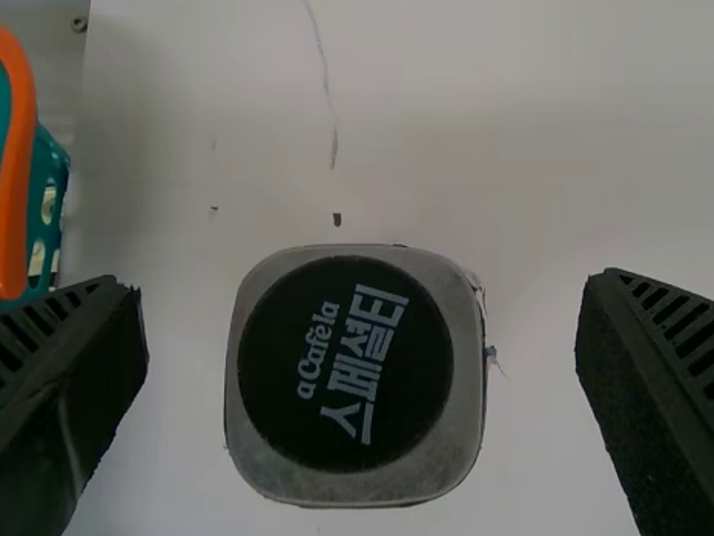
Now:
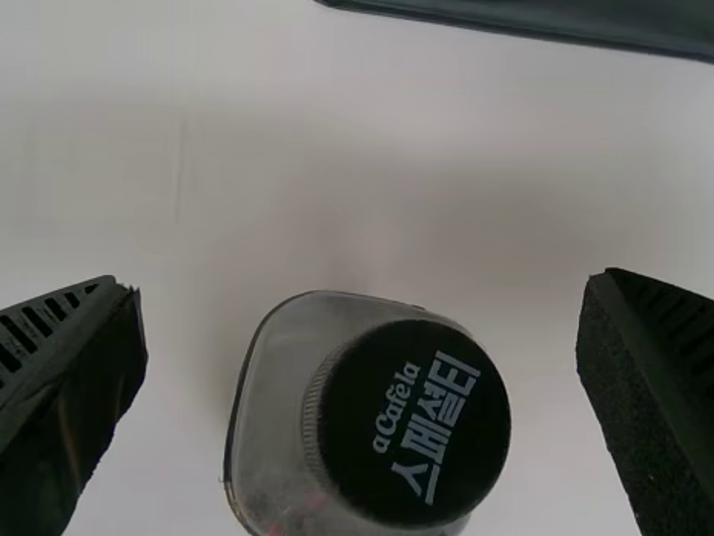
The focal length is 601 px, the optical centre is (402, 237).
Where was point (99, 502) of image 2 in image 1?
out of view
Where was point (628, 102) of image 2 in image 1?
out of view
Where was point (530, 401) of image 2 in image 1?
out of view
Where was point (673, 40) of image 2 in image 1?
out of view
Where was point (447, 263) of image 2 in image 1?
out of view
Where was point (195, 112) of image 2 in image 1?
out of view
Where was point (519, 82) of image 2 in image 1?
out of view
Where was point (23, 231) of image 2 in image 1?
out of view
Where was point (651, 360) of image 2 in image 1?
on the gripper
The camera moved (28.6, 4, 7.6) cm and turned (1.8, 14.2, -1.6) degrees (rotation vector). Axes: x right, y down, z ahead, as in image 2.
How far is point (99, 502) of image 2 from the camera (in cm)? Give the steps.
Match in image 1: out of view, so can't triangulate
Depth ≈ 23.3 cm
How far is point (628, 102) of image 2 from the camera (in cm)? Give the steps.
Match in image 1: out of view, so can't triangulate
Depth ≈ 36.7 cm
